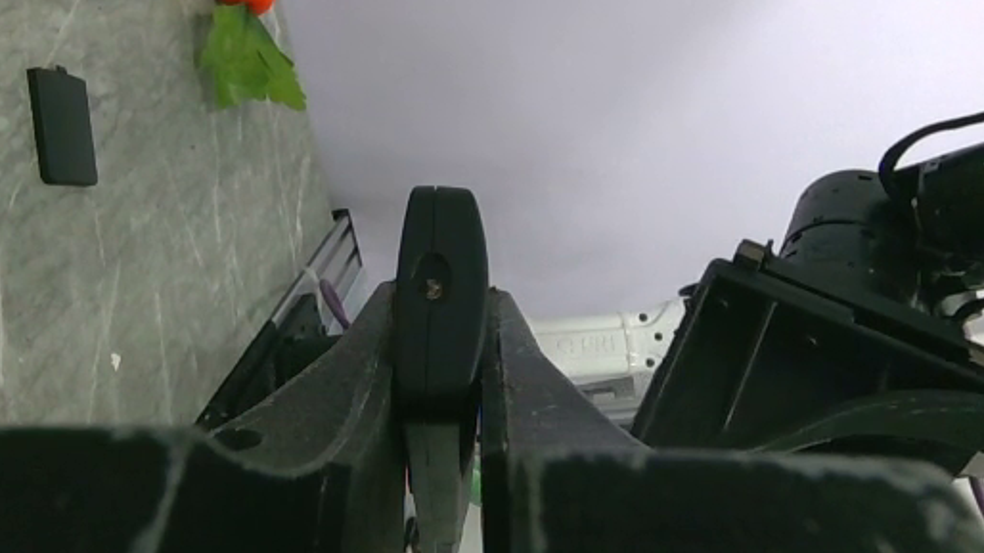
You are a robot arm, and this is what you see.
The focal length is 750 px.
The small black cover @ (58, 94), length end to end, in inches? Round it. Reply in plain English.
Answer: About 2 inches, I think.
